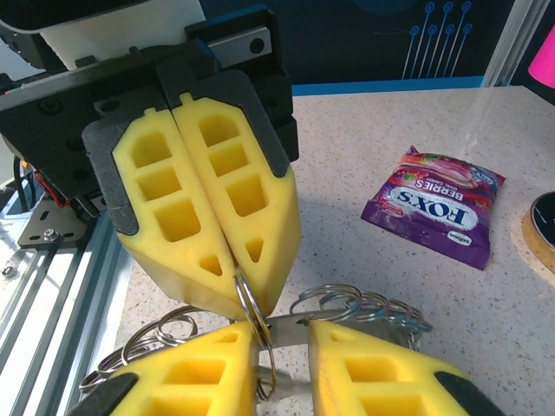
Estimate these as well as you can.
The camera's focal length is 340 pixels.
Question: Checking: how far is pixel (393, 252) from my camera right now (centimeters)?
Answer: 36.3

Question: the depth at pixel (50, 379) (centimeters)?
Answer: 26.7

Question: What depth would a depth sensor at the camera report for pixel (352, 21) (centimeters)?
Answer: 63.2

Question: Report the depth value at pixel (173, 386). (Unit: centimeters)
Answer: 6.0

